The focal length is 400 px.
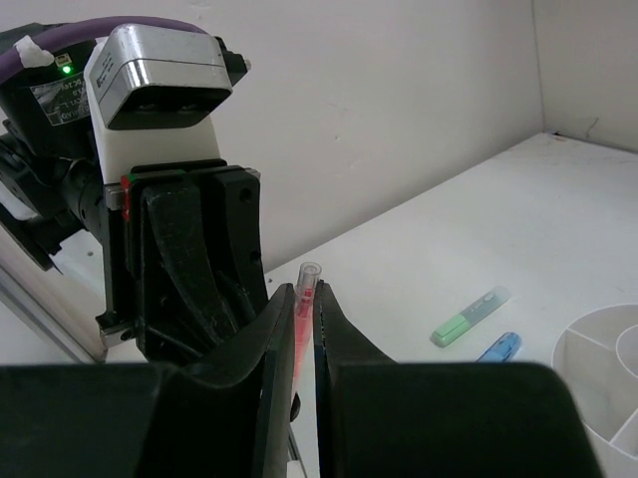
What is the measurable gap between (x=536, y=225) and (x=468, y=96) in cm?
31.5

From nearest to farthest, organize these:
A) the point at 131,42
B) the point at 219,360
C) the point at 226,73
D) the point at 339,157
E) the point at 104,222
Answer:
the point at 219,360 < the point at 131,42 < the point at 226,73 < the point at 104,222 < the point at 339,157

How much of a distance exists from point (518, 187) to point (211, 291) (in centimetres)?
66.8

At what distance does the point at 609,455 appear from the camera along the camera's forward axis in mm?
268

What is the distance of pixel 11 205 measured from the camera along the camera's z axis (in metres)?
0.277

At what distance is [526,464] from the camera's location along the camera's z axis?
0.028 metres

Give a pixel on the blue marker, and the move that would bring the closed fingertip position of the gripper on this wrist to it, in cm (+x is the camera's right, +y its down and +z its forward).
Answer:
[498, 347], offset (20.7, 10.0, 29.5)

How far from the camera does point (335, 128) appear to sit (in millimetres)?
708

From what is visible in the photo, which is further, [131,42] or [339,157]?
[339,157]

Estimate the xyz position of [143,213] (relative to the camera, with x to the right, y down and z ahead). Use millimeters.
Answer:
(-75, -12, 165)

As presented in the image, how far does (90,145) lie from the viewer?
0.211m

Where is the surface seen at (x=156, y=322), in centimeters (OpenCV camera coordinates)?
(-8.1, 4.0, 19.4)

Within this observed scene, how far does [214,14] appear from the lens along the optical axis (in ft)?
1.879

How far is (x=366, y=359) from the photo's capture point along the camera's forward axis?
75mm

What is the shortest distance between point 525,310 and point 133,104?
489 mm

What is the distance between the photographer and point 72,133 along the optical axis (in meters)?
0.202

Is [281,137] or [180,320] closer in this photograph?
[180,320]

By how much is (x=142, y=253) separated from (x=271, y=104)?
532 millimetres
